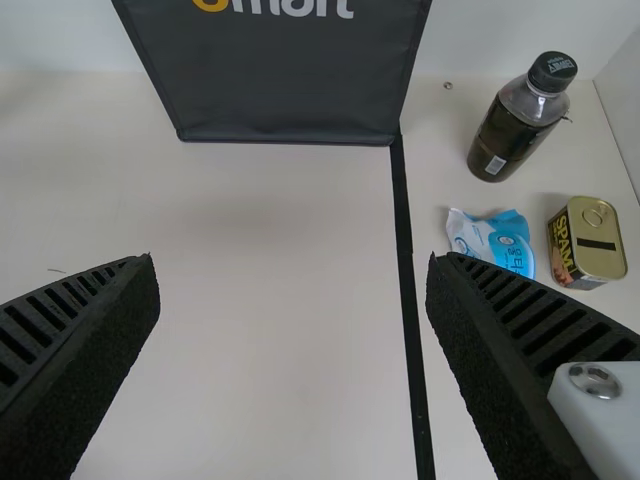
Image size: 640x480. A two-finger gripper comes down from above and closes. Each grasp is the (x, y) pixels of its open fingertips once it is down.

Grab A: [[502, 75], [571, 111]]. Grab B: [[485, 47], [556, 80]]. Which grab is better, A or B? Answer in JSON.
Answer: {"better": "A", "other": "finger_hits_object"}

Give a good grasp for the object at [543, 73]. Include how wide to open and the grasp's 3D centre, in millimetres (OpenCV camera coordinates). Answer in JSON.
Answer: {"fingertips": [[500, 77], [576, 111]], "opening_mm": 82, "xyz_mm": [221, -148, 396]}

